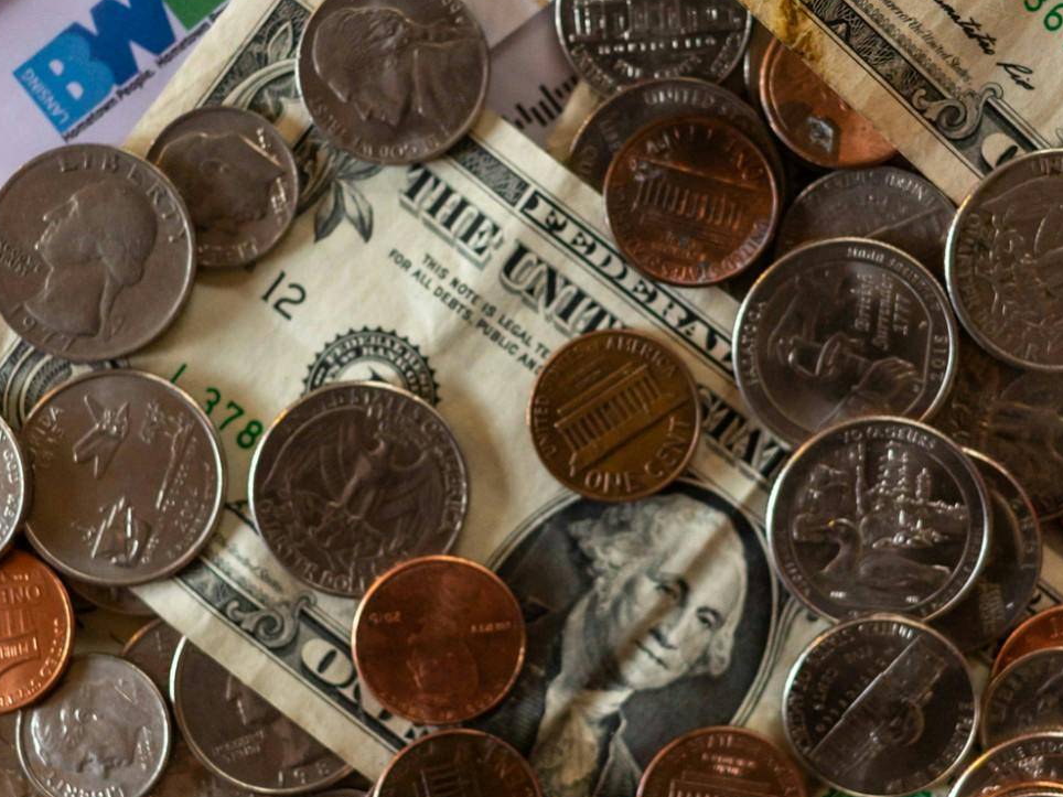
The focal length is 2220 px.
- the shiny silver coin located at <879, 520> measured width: 0.9 in.
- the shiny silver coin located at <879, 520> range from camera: 9.5 in.
